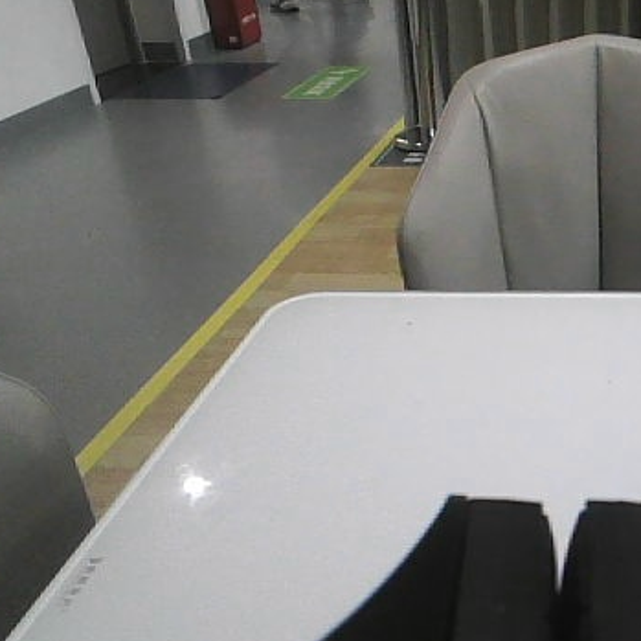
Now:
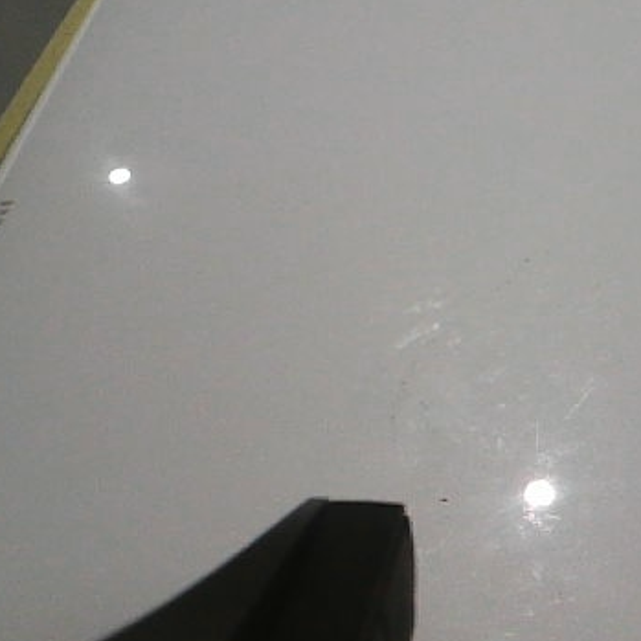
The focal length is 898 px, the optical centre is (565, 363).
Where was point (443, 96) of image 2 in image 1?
[528, 490]
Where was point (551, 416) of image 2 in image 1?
out of view
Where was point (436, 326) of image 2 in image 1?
out of view
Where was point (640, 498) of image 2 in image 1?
out of view
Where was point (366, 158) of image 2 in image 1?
hidden
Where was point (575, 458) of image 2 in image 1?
out of view
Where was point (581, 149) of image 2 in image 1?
out of view
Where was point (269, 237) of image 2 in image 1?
hidden
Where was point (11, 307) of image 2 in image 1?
out of view
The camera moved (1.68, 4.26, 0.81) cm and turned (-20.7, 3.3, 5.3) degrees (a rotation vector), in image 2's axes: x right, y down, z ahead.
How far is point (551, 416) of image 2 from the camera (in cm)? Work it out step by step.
In image 1: out of view, so can't triangulate
Depth by eye ≈ 41.2 cm
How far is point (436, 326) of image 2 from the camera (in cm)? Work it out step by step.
In image 1: out of view, so can't triangulate
Depth by eye ≈ 45.2 cm
